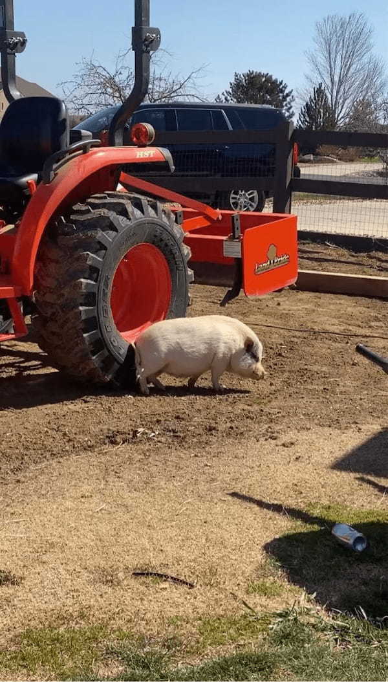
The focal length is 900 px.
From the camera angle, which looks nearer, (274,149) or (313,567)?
(313,567)

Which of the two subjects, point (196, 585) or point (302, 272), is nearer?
point (196, 585)

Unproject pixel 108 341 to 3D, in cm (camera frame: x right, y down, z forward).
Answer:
(-49, 0, 520)

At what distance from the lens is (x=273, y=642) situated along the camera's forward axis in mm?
2703

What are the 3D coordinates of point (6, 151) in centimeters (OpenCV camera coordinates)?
(-118, -119, 564)

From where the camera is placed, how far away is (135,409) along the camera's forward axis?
16.5ft

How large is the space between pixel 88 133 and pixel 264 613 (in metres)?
4.01

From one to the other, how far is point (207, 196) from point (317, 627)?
10.2m

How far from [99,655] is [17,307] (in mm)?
2611

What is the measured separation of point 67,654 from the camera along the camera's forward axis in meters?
2.63

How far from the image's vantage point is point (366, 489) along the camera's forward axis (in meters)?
3.92

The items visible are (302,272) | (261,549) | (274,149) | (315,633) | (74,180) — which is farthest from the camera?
(274,149)

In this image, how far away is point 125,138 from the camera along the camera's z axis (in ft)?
37.2

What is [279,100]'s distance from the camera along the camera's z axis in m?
46.6

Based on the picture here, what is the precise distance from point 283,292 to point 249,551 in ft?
17.3

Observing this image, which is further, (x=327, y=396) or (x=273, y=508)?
(x=327, y=396)

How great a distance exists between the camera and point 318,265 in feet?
31.9

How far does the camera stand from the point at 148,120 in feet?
44.1

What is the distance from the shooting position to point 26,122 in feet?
18.1

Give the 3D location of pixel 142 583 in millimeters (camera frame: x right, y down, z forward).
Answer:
(-176, 827, 3066)

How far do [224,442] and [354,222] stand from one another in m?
11.4

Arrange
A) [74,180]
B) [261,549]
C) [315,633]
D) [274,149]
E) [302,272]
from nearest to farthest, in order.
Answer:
[315,633], [261,549], [74,180], [302,272], [274,149]

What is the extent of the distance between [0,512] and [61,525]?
1.02ft
